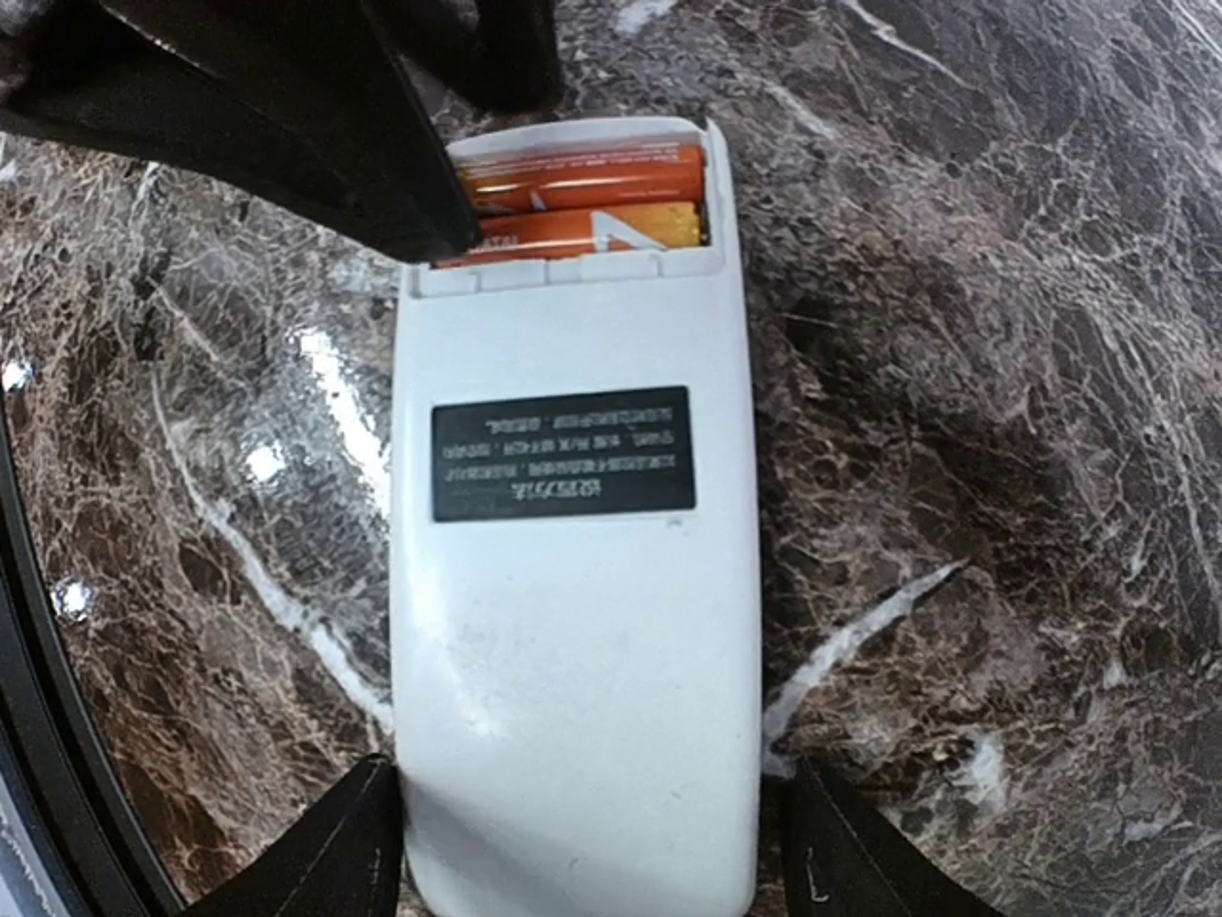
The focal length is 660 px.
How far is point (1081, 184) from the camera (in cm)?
10.0
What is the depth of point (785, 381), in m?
0.105
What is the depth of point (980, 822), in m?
0.091
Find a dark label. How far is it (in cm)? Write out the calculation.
Position in the image: (613, 449)
Endpoints: (434, 463), (690, 447)
Size in pixels = √((690 - 434)² + (463 - 447)²) = 256 px
Actual size ≈ 3.6 cm
Distance = focal length · actual size / size in pixels = 660 · 3.6 / 256 = 9.3 cm
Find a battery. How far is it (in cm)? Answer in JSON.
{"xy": [575, 180], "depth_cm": 9.8}
